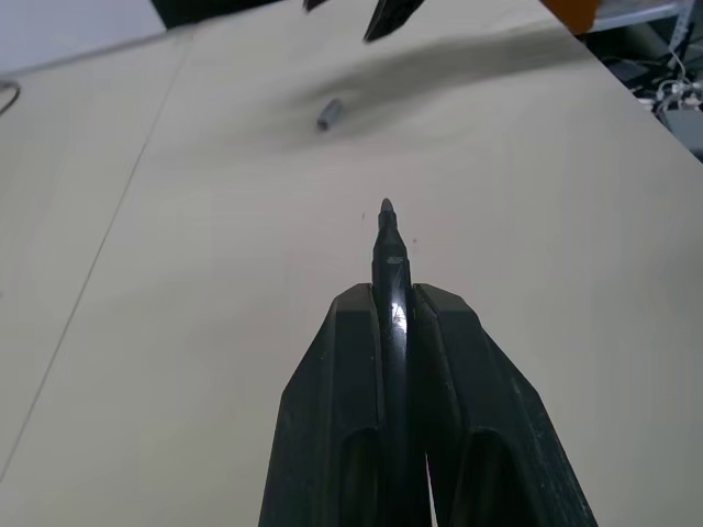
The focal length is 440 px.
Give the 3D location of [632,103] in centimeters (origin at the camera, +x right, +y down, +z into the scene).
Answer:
(18.7, -10.7, 28.6)

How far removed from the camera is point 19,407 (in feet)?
0.78

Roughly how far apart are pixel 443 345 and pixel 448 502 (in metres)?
0.02

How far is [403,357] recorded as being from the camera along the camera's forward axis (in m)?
0.08

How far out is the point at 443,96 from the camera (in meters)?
0.33

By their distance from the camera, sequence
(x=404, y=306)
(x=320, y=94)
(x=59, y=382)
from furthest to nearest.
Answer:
(x=320, y=94) > (x=59, y=382) > (x=404, y=306)

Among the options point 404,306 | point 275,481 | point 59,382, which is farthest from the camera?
point 59,382

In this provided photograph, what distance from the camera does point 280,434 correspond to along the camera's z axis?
0.06 m

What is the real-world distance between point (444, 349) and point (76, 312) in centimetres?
28.7

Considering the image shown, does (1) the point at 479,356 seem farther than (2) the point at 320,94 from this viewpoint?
No

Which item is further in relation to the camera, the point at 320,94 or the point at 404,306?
the point at 320,94

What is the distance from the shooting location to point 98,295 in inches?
11.21

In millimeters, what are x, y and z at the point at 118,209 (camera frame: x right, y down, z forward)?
(-190, -45, 350)

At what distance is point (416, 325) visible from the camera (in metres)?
0.08

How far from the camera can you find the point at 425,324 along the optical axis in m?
0.08

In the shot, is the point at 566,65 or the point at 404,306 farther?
the point at 566,65

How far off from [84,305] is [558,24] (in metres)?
0.44

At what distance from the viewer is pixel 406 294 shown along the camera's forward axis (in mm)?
87

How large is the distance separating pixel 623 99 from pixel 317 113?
0.22 metres

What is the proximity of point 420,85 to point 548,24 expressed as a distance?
0.443 ft

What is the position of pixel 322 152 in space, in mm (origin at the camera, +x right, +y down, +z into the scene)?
(-22, -84, 325)

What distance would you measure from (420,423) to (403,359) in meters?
0.01

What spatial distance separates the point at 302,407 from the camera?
6.2cm
